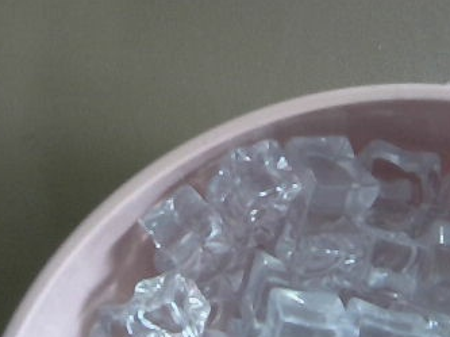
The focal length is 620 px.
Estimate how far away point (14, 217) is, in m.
0.236
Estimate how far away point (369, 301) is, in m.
0.188
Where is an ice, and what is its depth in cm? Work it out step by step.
Location: (170, 309)
Endpoints: (130, 331), (204, 298)
Span in pixels = sqrt((204 - 130)^2 + (331 - 298)^2) = 81 px
Real span: about 2.4 cm
Distance from the camera = focal length * real span / span in pixels = 620 * 2.4 / 81 = 18.4 cm
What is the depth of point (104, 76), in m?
0.234
